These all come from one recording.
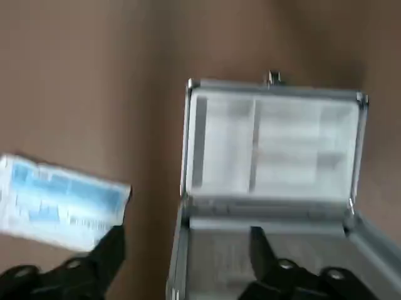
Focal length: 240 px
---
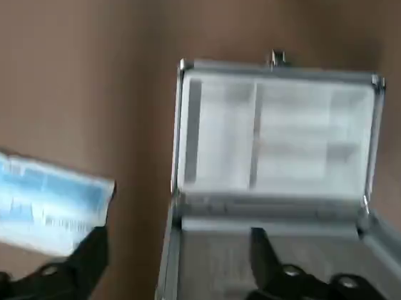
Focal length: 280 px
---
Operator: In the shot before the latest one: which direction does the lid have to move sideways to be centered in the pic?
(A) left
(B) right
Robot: A
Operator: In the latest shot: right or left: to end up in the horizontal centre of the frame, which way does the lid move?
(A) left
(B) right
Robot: A
